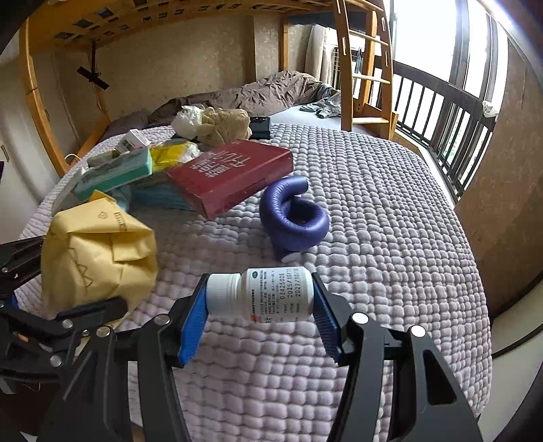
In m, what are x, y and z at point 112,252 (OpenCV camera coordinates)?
(-0.089, 0.014, 0.102)

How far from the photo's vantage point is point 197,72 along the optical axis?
1626 millimetres

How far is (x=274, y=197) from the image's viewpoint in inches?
5.71

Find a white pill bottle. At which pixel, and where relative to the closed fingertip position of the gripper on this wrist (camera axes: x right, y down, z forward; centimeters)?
[268, 296], offset (0.2, -0.5, -3.5)

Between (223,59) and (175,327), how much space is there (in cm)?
240.5

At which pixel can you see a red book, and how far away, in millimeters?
(231, 173), 139 millimeters

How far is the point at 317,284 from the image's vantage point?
9.6 cm

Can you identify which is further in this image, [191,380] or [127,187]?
[127,187]

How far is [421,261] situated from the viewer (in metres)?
0.143

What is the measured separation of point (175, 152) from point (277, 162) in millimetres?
109

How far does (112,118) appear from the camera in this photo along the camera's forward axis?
1498 millimetres

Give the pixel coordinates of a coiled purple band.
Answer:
[292, 218]

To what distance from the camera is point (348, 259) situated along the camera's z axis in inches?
5.97

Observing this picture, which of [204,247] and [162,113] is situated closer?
[204,247]

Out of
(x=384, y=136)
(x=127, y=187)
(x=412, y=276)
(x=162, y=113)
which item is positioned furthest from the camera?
(x=162, y=113)

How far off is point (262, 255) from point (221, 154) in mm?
92

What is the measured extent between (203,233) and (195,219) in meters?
0.020

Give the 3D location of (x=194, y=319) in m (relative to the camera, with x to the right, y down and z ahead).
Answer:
(-0.027, 0.036, 0.076)

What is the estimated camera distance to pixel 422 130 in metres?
1.264

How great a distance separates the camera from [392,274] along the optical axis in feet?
0.455
